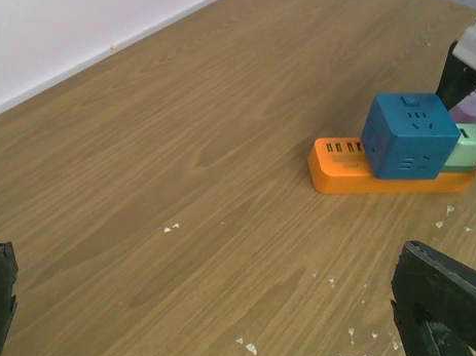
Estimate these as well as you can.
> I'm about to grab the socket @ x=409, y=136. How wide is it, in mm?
84 mm
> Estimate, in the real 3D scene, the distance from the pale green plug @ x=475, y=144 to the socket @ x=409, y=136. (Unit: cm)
7.1 cm
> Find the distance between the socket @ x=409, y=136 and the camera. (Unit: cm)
33.9 cm
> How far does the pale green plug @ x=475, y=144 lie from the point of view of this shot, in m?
0.356 m
